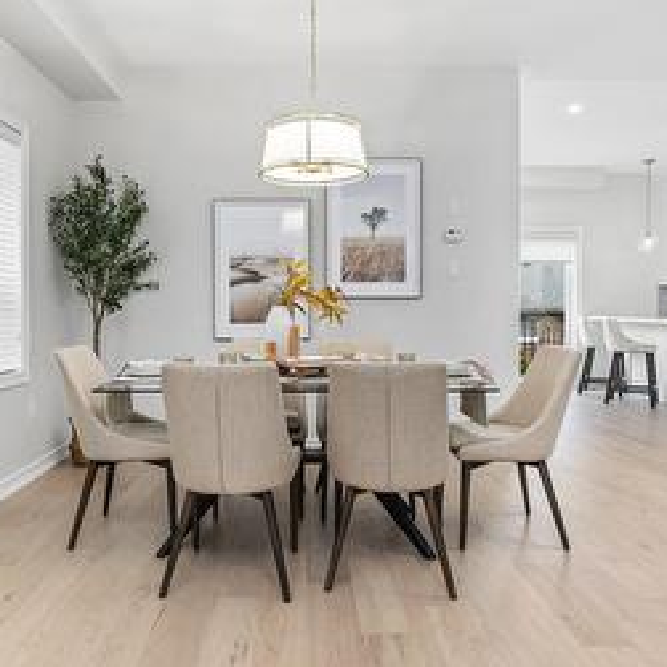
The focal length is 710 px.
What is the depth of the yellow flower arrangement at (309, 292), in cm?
312.5
